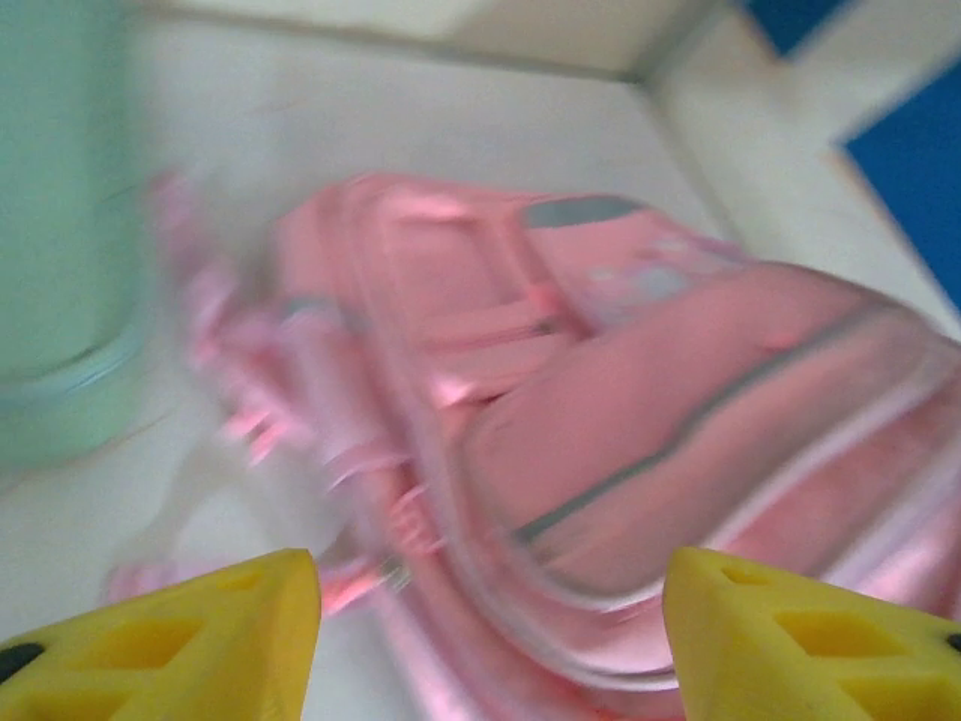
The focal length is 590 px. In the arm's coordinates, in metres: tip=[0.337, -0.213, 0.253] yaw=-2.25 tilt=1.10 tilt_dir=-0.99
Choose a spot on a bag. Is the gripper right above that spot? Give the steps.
Bag: at (548, 391)
Going straight down, the gripper lands at: (231, 678)
Gap right in the picture ≈ 0.128 m
Gap up in the picture ≈ 0.143 m
Picture right, in the arm's axes = (cos(yaw), sin(yaw)) = (cos(-2.25), sin(-2.25)) = (-0.628, -0.778)
Picture up, in the arm's axes = (-sin(yaw), cos(yaw)) = (0.778, -0.628)
Move = gap right * picture right + gap up * picture up = 0.128 * (-0.628, -0.778) + 0.143 * (0.778, -0.628) = (0.031, -0.189) m
Target = tip + move = (0.337, -0.213) + (0.031, -0.189) = (0.368, -0.402) m
Length of the move = sqrt(0.031^2 + (-0.189)^2) = 0.192 m
Lined up (within 0.02 m)? 0.192 >= 0.02, so no
